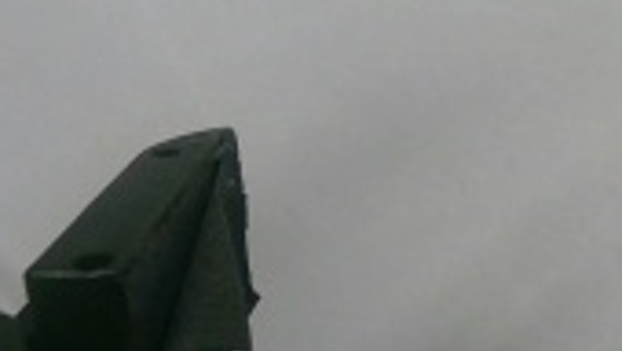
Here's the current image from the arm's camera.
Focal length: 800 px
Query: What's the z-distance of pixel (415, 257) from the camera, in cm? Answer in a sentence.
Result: It's 16 centimetres away.
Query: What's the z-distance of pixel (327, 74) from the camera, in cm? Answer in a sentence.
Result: It's 17 centimetres away.
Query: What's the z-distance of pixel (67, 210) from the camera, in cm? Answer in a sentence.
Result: It's 16 centimetres away.
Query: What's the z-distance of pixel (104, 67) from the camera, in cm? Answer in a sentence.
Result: It's 18 centimetres away.
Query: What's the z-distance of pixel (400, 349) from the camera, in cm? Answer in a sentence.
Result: It's 15 centimetres away.
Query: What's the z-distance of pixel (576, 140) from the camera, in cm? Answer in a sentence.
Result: It's 17 centimetres away.
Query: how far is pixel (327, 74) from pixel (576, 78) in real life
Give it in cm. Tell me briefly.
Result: ~6 centimetres
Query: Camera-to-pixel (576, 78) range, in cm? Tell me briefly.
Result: Depth: 17 centimetres.
